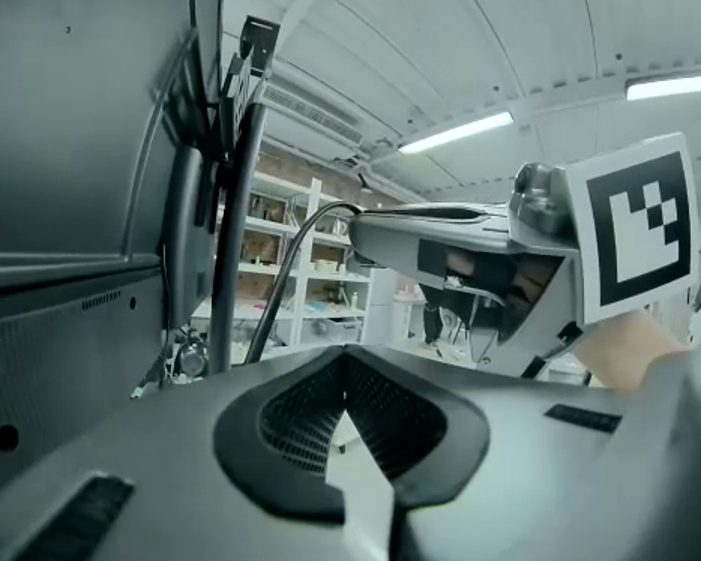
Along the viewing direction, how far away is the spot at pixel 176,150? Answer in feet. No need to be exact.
1
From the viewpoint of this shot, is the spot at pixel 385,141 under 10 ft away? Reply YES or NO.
YES
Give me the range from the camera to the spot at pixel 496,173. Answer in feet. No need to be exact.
10
